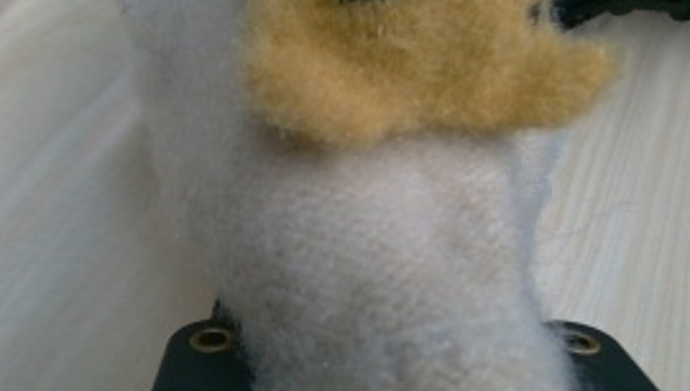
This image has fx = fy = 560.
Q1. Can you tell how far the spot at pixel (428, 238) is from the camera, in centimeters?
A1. 6.6 cm

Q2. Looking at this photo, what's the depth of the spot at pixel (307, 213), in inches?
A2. 2.6 in

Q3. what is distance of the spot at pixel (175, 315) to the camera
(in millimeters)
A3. 155 mm

